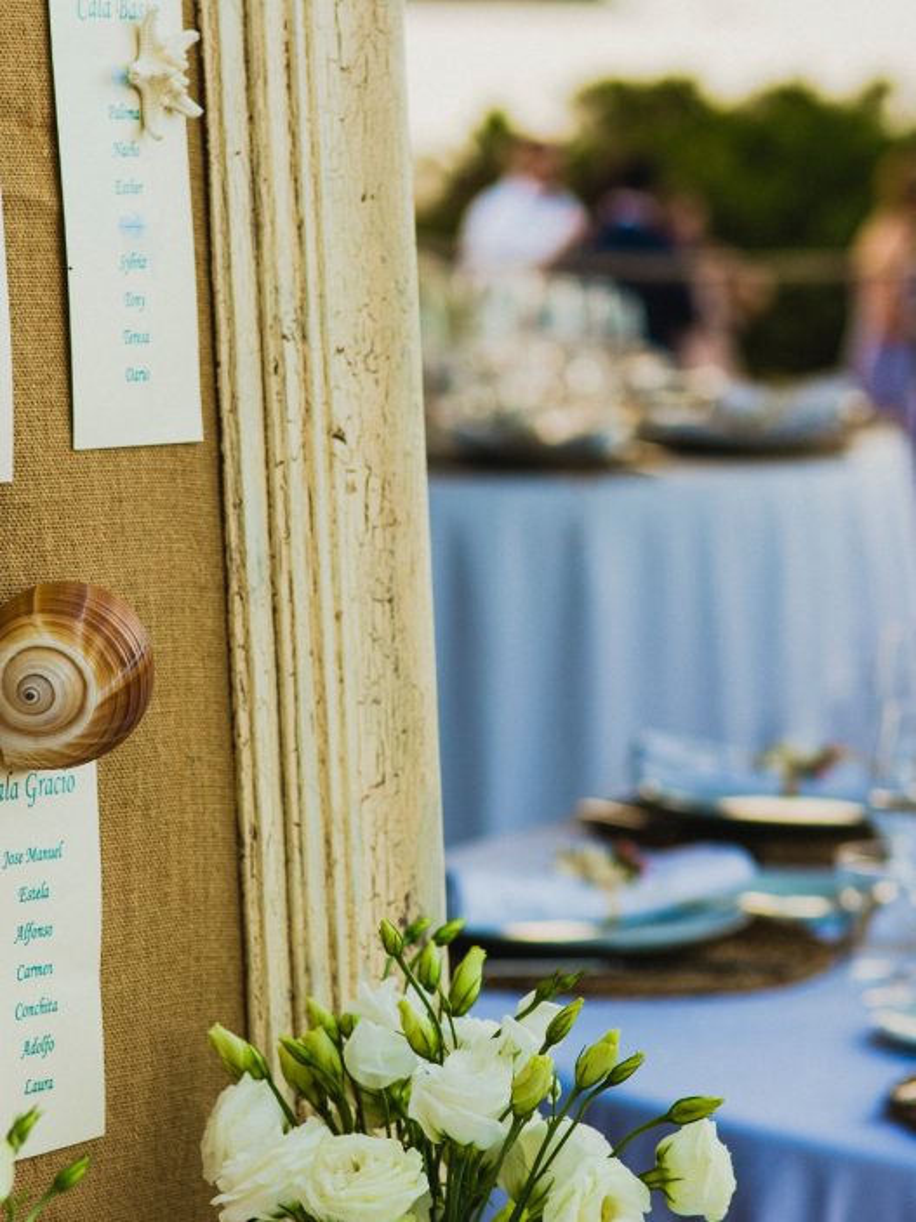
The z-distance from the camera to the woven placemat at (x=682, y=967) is 288.5 centimetres.
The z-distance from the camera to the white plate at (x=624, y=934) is 290.7 centimetres.
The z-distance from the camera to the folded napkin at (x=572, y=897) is 296.7 centimetres.
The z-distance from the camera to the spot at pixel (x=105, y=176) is 210.1 centimetres.
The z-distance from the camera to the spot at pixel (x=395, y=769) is 226.3 centimetres.
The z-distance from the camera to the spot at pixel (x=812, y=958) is 291.4 centimetres.
